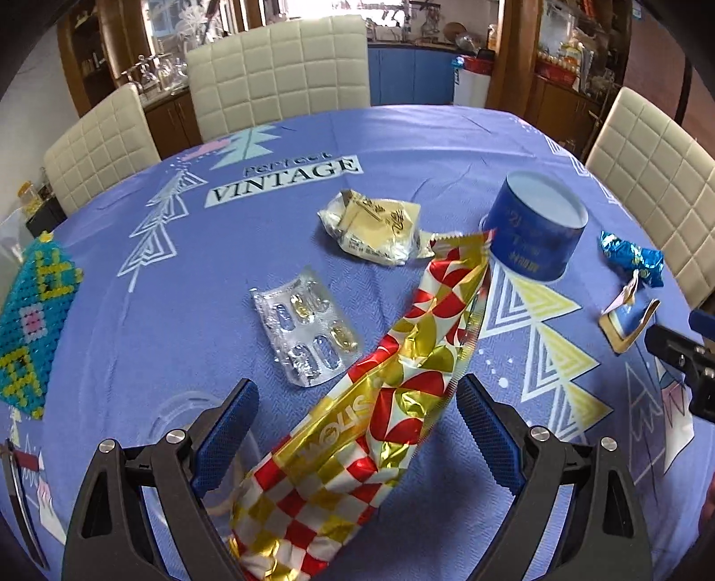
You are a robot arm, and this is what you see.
If someone blew on the blue tin located at (x=534, y=230) from the side facing away from the middle of the photo, which way would it drift in the image, left or right? Return JSON.
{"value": "left"}
Dragging the blue tin located at (x=534, y=230) to the left in the image: toward the centre or away from the centre? Return JSON.
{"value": "toward the centre"}
Treating the image as a 2D array with row 0 at the bottom, is the cream wrapper located at (x=375, y=225) in a higher-numbered row than the long red-and-gold wrapper located at (x=370, y=402)? Return JSON.
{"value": "yes"}
If you set aside whichever of the cream wrapper located at (x=375, y=225) and the long red-and-gold wrapper located at (x=370, y=402) is farther from the camera, is the long red-and-gold wrapper located at (x=370, y=402) what remains? Return JSON.
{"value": "yes"}
